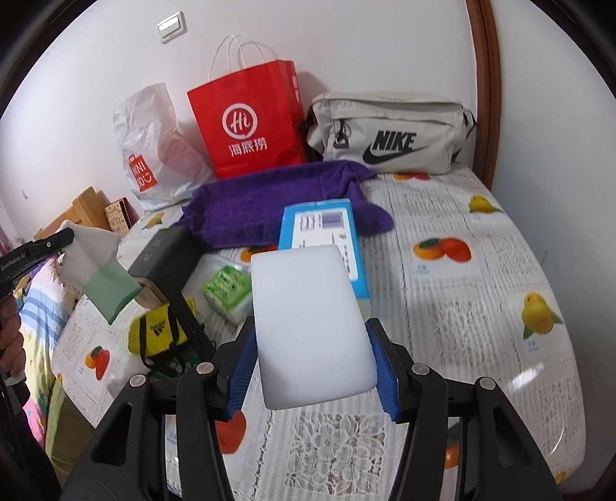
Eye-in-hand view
Is it the spot at (357,117) or the spot at (159,437) that's farther from the camera?
=> spot at (357,117)
Need depth of the spot at (342,363) from the camera. Give it in cm. Leave out the unit.
=> 9.3
If you measured straight from the spot at (357,117) to the spot at (253,133) with a ruler, what would you get in cm? Leave out the unit.
=> 22.4
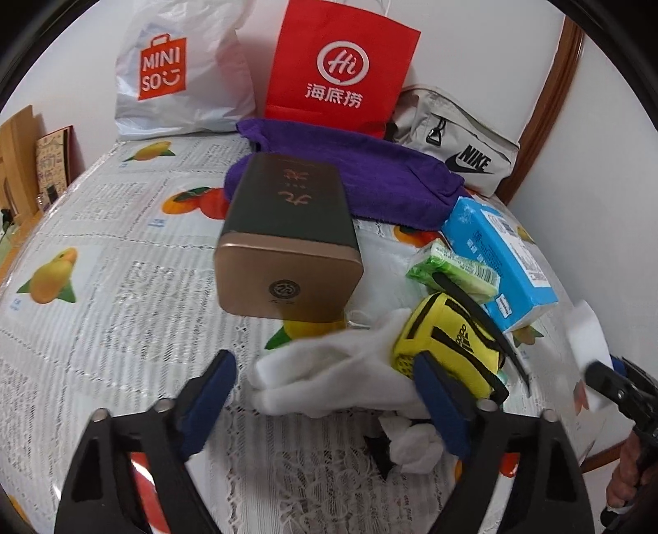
Is it the spot at (522,166) or the spot at (252,444) that's farther from the camera?
=> spot at (522,166)
Need depth of the spot at (376,422) from the camera. Give it in cm. Leave out the unit.
=> 13.7
If you measured straight from the spot at (530,347) to the spot at (252,444) with a ruler, what would you get in cm? Leave out the unit.
=> 29.3
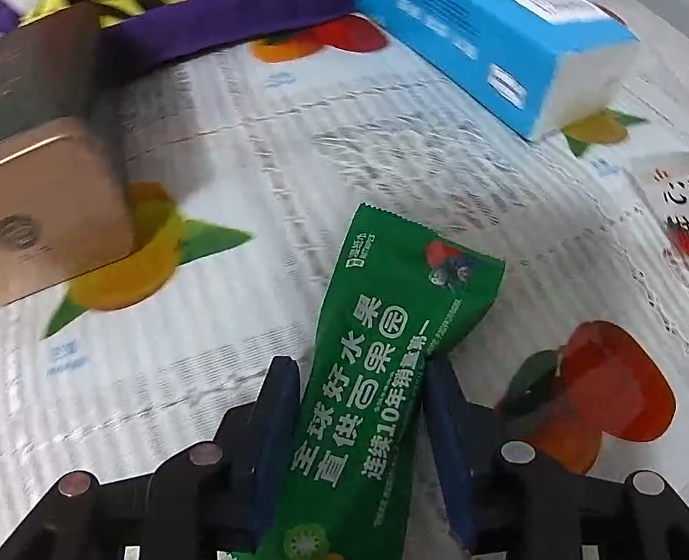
Is it the spot at (417,234) or the spot at (318,536) that's farther from the camera?
=> spot at (417,234)
Need depth of the spot at (530,100) from the camera. Give it in cm. Leave out the unit.
=> 17.9
If you measured straight from the spot at (530,100) to the spot at (318,536) with a ruler, what would you get in cm? Leave out the unit.
=> 19.1
